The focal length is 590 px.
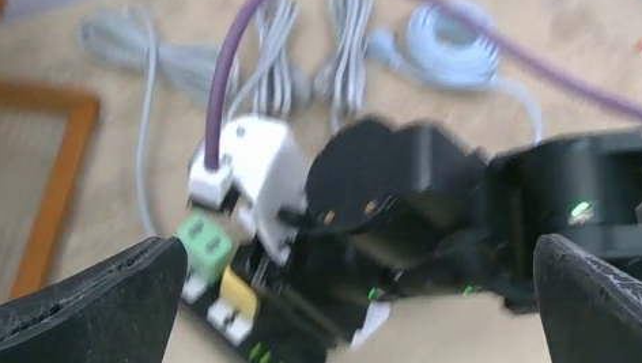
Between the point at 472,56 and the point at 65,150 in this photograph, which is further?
the point at 472,56

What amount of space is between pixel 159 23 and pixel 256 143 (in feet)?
1.273

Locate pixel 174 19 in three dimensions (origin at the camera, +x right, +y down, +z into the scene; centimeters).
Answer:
(-15.9, -18.0, 65.8)

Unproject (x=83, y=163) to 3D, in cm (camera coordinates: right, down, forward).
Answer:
(-21.8, -1.8, 56.9)

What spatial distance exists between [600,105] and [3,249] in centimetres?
64.0

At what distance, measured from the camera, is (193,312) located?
18.48 inches

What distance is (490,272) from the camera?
277 millimetres

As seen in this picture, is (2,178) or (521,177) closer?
(521,177)

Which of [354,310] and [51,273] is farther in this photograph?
[51,273]

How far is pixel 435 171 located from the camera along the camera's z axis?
242 mm

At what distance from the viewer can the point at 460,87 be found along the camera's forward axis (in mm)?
659

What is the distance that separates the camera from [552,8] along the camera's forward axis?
0.739 m

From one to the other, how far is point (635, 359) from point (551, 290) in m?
0.043

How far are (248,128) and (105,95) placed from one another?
0.329m

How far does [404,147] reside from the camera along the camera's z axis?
248 mm

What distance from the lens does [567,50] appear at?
0.708 metres

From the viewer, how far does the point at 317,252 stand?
0.346 meters

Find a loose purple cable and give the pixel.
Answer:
(218, 91)
